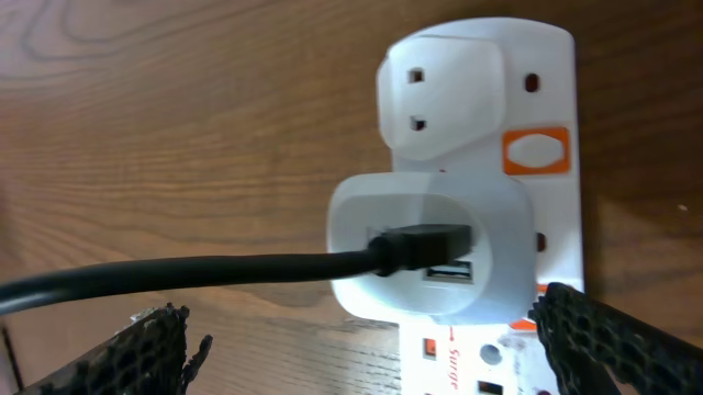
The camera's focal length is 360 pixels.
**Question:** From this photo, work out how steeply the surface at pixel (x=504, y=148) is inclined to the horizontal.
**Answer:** 9°.

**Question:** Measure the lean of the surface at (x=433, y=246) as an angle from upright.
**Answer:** 19°.

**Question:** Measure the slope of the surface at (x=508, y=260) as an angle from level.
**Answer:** 33°.

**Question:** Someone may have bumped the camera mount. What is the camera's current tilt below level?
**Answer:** 61°.

